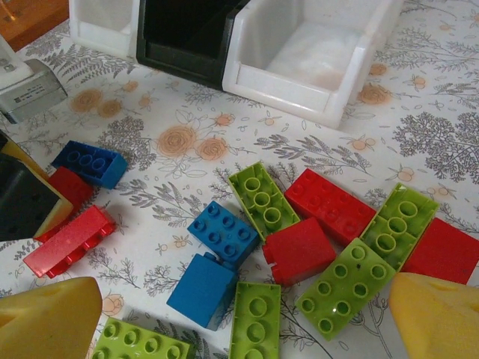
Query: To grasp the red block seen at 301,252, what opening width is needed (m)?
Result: 0.039m.
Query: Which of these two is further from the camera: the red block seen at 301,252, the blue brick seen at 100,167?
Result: The blue brick.
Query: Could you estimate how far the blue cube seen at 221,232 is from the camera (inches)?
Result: 8.8in.
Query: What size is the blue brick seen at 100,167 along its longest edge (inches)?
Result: 2.7in.
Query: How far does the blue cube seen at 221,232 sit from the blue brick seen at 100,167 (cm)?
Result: 13.5cm.
